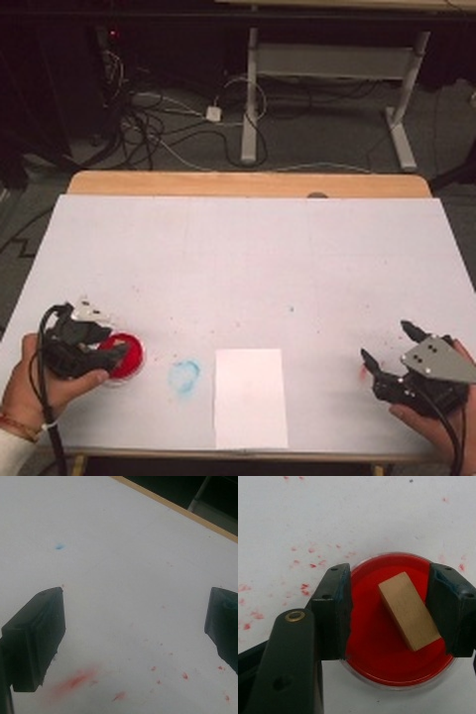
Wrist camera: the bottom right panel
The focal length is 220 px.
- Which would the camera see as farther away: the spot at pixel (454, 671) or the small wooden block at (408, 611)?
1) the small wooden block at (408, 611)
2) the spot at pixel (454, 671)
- 2)
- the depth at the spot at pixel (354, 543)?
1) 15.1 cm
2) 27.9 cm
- 1)
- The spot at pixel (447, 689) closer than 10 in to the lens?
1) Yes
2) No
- 1)
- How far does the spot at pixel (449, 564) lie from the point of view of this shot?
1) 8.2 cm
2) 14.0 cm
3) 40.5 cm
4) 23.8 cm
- 2)
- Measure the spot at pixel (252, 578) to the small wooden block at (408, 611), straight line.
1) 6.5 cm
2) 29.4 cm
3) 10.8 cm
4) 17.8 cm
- 3)
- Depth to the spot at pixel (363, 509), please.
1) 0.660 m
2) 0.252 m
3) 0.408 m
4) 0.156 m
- 4)
